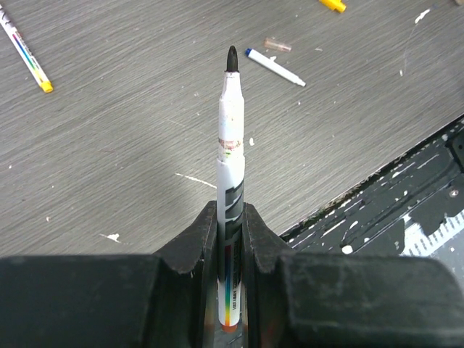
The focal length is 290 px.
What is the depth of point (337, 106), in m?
0.365
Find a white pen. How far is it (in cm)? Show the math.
Position in the image: (251, 54)
Edges: (247, 50), (304, 85)
Size in the image = √((304 − 247)² + (85 − 50)²) = 67 px
True size ≈ 8.3 cm
Depth = focal length × true size ÷ size in the image = 290 × 8.3 ÷ 67 = 35.9 cm
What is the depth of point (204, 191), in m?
0.329
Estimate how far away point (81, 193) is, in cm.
30.3
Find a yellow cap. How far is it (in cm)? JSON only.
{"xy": [46, 86], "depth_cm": 29.2}
